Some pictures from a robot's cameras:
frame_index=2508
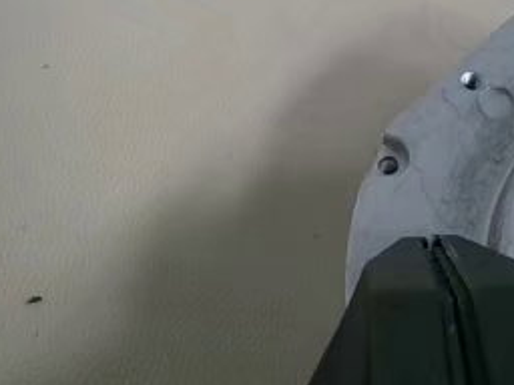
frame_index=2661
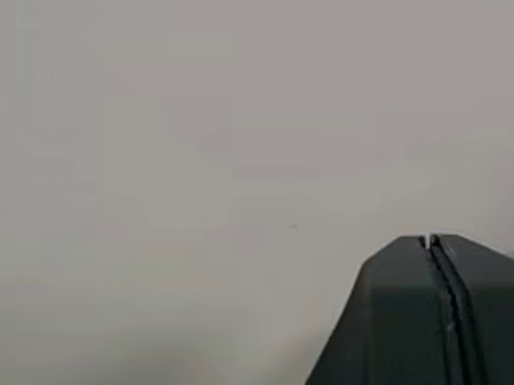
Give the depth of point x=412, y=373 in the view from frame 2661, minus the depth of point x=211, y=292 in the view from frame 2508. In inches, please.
-2.6 inches.

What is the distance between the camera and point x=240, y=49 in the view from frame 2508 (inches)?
6.1 inches.

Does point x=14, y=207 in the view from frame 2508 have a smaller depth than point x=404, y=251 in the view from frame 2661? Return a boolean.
False

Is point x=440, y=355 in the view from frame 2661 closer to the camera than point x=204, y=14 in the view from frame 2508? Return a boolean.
True

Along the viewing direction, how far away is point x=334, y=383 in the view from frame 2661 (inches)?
2.7 inches.

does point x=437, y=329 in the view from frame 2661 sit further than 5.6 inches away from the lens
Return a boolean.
False

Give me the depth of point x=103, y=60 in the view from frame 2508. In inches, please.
5.7 inches.

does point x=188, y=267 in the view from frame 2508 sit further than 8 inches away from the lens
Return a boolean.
False

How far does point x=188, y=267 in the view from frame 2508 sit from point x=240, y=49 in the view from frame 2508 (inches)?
1.9 inches.

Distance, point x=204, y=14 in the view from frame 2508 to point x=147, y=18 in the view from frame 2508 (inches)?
0.4 inches.

